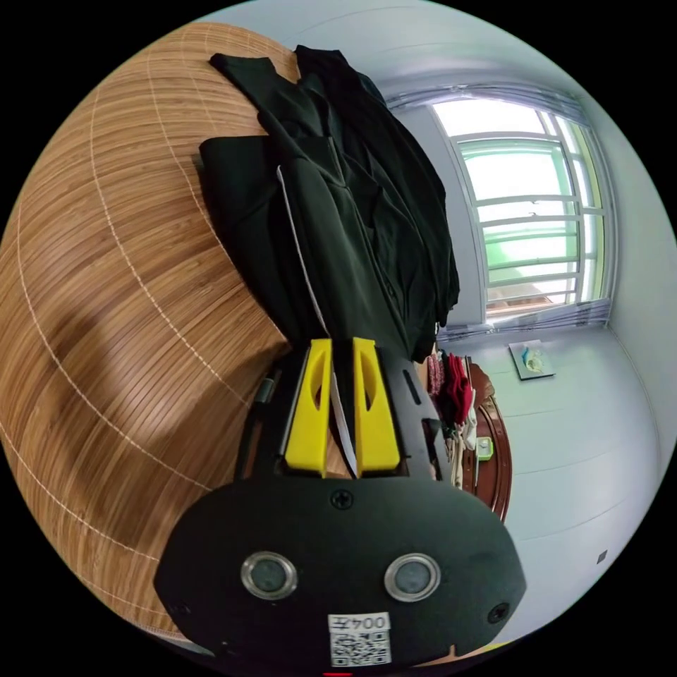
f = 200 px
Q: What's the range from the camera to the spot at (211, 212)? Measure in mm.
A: about 124 millimeters
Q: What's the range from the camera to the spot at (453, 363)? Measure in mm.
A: about 1149 millimeters
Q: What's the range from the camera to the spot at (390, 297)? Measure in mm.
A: about 356 millimeters
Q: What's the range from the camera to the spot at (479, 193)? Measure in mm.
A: about 1426 millimeters
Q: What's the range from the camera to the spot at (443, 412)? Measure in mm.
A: about 1071 millimeters
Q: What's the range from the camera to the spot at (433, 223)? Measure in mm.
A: about 472 millimeters
